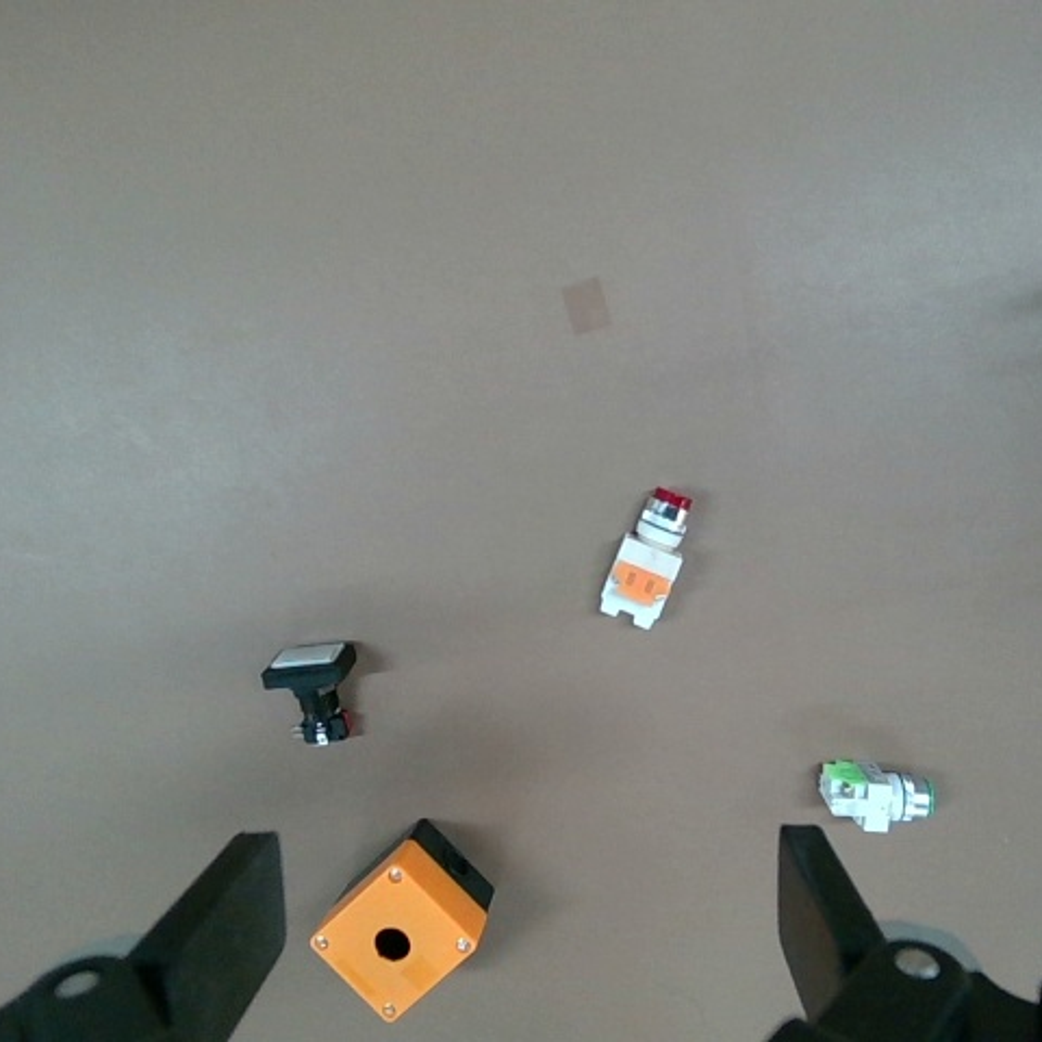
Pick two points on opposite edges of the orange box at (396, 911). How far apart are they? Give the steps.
Real size ≈ 7.9 cm
Edge pixels: (360, 874), (455, 970)
Size in the image = √((455 - 360)² + (970 - 874)²) = 135 px
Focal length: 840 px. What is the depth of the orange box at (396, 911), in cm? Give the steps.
Distance = focal length · real size / size in the image = 840 · 7.9 / 135 = 49.2 cm
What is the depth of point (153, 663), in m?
0.552
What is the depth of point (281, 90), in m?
0.502
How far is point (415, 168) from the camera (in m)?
0.502
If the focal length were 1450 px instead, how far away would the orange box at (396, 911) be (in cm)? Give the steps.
Distance = focal length · real size / size in the image = 1450 · 7.9 / 135 = 84.9 cm
